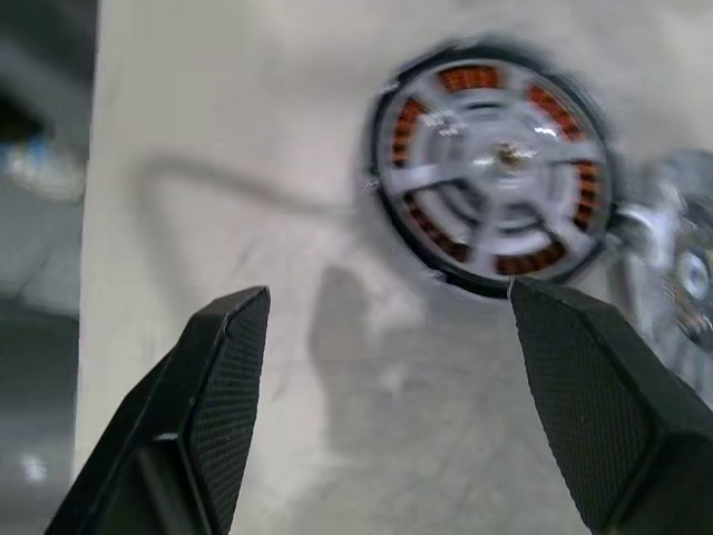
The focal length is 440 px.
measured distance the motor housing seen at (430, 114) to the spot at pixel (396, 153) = 2.0cm
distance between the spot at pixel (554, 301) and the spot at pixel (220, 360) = 6.1cm
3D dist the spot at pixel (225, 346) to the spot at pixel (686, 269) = 16.4cm
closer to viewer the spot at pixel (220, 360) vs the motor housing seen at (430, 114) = The spot at pixel (220, 360)
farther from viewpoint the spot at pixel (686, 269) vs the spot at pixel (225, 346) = The spot at pixel (686, 269)
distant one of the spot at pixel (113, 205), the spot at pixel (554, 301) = The spot at pixel (113, 205)
